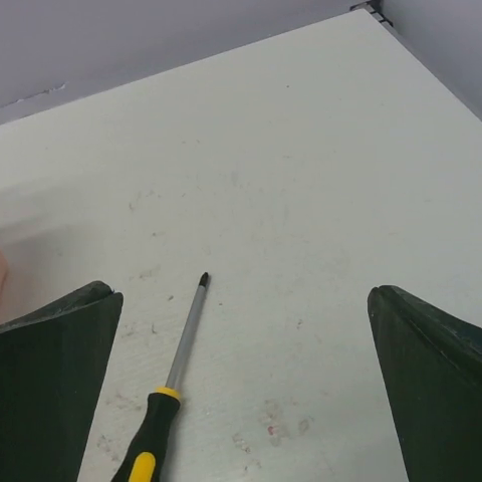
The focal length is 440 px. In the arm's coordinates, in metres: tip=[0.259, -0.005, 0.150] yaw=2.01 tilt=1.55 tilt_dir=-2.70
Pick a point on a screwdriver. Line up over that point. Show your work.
Screwdriver: pixel (154, 444)
Spot straight below the gripper: (295, 420)
Offset right in the picture ≈ -0.083 m
Offset up in the picture ≈ -0.012 m
Picture right, in the arm's axes = (cos(yaw), sin(yaw)) = (cos(2.01), sin(2.01)) = (-0.425, 0.905)
Picture up, in the arm's axes = (-sin(yaw), cos(yaw)) = (-0.905, -0.425)
Move = offset right · picture right + offset up · picture up = -0.083 · (-0.425, 0.905) + (-0.012) · (-0.905, -0.425) = (0.046, -0.070) m
Goal = tip + move = (0.259, -0.005) + (0.046, -0.070) = (0.305, -0.075) m
Length of the move = √(0.046² + (-0.070)²) = 0.084 m
Lined up before the move (within 0.02 m)? 0.084 ≥ 0.02, so no
